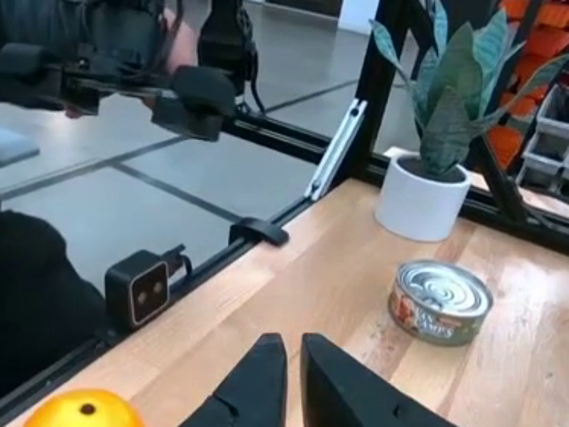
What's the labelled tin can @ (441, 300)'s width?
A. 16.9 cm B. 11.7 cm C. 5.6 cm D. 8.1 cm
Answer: D.
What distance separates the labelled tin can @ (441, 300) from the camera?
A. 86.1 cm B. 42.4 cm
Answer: B.
